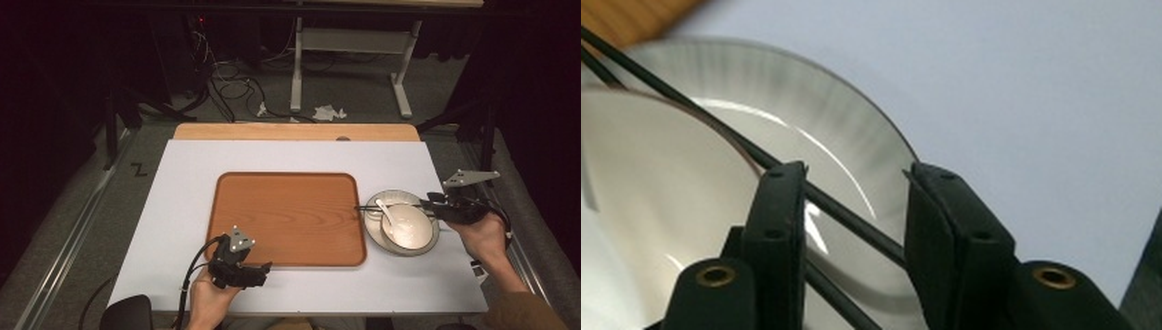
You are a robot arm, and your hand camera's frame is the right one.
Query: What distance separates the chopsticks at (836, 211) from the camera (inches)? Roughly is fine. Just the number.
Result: 7
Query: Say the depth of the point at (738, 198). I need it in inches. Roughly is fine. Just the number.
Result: 6
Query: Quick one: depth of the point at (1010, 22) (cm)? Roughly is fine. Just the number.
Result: 28
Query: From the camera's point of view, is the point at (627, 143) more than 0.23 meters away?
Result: nope
